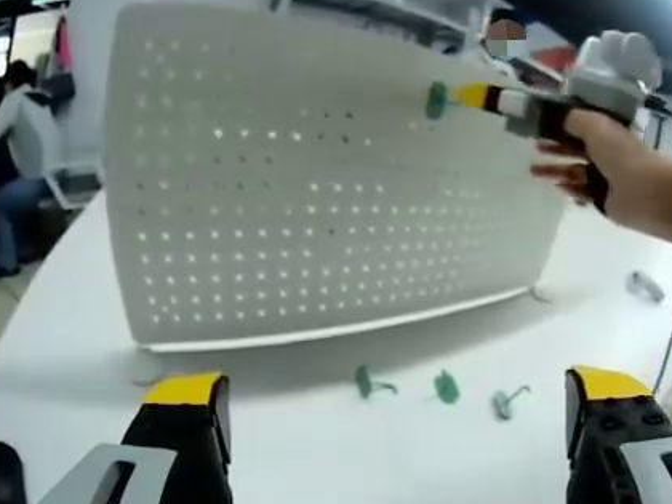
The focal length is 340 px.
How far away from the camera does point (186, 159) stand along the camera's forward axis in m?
0.289

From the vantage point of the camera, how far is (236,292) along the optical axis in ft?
1.226

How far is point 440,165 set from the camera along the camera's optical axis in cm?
39.4

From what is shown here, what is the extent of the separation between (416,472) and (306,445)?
4.27 inches

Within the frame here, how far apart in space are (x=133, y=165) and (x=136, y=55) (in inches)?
3.97

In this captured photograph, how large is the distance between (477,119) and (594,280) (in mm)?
609

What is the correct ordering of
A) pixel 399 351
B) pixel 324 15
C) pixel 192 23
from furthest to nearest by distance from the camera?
1. pixel 324 15
2. pixel 399 351
3. pixel 192 23

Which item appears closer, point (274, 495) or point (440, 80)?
point (274, 495)

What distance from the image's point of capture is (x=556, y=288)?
24.87 inches

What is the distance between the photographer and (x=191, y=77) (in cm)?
25.6

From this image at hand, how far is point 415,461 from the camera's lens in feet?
0.931

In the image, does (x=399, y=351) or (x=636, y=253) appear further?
(x=636, y=253)

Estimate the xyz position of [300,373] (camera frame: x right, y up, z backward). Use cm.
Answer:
(-4.6, -14.4, -38.4)

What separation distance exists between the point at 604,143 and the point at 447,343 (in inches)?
13.88

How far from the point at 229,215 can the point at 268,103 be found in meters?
0.116

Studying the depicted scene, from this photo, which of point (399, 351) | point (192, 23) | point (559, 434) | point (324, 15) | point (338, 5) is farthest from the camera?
point (324, 15)

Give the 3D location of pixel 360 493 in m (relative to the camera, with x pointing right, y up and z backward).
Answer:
(0.011, -0.218, -0.250)

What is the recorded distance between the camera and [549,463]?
262 millimetres

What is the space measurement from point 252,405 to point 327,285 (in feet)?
0.559

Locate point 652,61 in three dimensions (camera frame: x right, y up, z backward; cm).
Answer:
(22.8, 13.7, -13.6)

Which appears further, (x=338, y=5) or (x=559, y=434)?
(x=338, y=5)

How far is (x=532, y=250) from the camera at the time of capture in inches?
21.98

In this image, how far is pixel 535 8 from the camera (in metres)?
2.529
